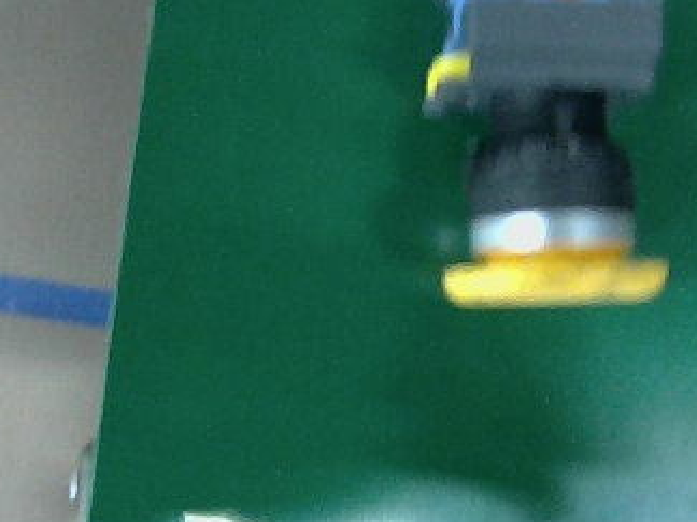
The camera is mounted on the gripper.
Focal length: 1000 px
Query: What's the as-the-crow-flies distance from the spot at (x=87, y=93) to the spot at (x=452, y=153)? (in centimetres) Round it. Digits only.
Result: 11
Query: What is the distance between the camera and the spot at (x=465, y=450)? (in centimetres) Round it. Digits only.
Result: 19
Query: Camera-to-spot at (x=444, y=91) range? (in centimetres) Round it. Digits only.
Result: 18
Query: Camera-to-spot at (x=285, y=303) range? (in centimetres) Round it. Digits only.
Result: 19
